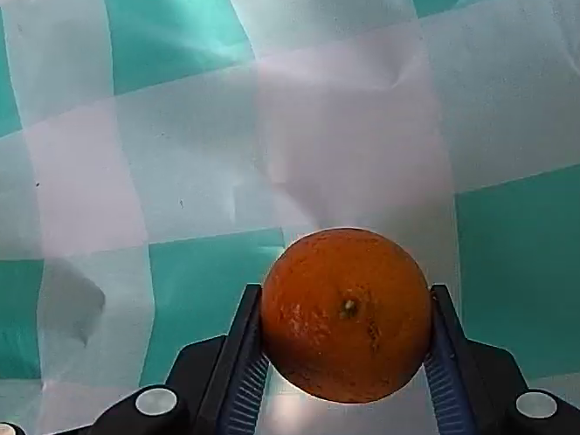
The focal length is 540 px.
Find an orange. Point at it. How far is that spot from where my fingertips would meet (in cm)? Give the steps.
Where the fingertips would meet: pixel (349, 318), depth ~ 12.9 cm
Orange: pixel (343, 314), depth ~ 10.4 cm
Ahead = object depth - fingertip depth = 10.4 - 12.9 = -2.5 cm
Right of the fingertips ~ -0.1 cm
Down from the fingertips ~ -0.8 cm
Total distance = sqrt(ahead**2 + right**2 + down**2) = sqrt((-2.5)**2 + (-0.1)**2 + (-0.8)**2) = 2.6 cm
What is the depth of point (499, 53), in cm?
15.5
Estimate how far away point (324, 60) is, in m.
0.170
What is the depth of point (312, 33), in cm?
16.8
